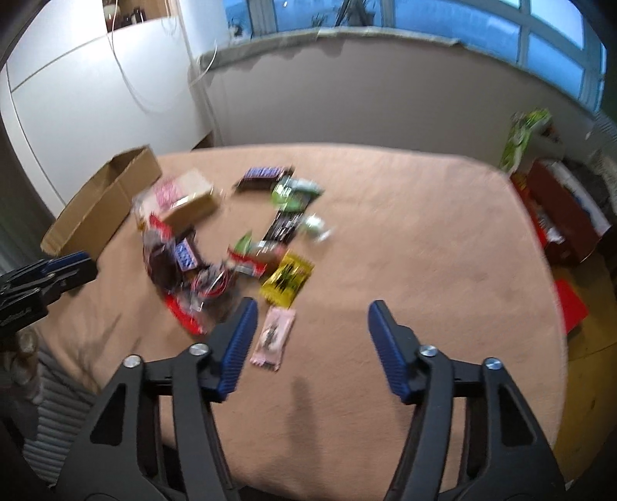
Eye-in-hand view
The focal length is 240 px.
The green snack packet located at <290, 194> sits 24.9 cm from the camera.
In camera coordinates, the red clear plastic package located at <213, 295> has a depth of 17.2 cm.
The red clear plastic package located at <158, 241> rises 5.3 cm from the table.
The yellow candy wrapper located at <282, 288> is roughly 2.6 cm across.
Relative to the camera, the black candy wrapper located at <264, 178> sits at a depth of 28.0 cm.
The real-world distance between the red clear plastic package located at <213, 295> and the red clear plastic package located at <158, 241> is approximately 7.8 cm.
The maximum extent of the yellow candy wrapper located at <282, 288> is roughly 4.8 cm.
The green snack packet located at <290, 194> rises 2.3 cm from the table.
